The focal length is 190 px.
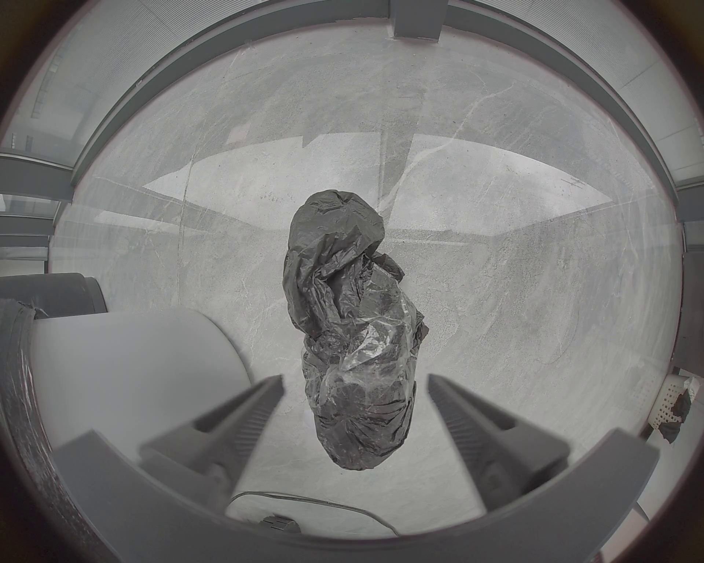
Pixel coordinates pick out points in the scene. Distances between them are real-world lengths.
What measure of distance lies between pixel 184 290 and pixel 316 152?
220mm

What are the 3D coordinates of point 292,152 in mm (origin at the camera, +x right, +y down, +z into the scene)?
(-58, -130, 164)

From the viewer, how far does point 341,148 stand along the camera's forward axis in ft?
0.521

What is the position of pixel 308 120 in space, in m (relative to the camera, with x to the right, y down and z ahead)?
(-0.045, -0.171, 0.160)

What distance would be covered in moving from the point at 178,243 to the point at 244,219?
11.1 centimetres

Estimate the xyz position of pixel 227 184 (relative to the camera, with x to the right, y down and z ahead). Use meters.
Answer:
(-0.136, -0.108, 0.172)

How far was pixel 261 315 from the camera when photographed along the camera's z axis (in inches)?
6.90

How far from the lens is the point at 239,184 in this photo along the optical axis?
171 millimetres

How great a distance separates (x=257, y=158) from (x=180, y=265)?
0.158 m

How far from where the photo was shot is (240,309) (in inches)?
7.00

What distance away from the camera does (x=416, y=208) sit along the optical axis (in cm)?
15.5

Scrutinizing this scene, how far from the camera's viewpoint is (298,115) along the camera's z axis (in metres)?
0.161

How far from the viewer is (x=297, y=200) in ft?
0.543

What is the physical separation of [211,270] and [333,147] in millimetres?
180

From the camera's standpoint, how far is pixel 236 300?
0.583 ft

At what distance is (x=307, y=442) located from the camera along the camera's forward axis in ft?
0.590

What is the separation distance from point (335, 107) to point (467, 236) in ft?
0.618

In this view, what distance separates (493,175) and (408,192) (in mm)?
94
